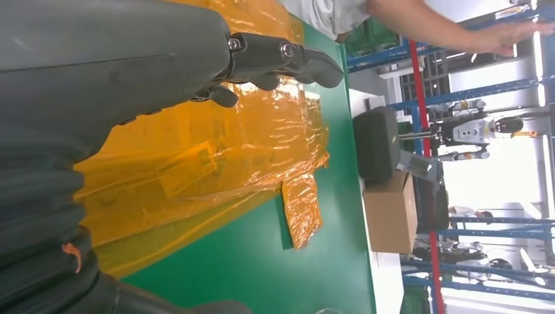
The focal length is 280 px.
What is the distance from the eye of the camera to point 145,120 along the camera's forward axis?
0.26 meters
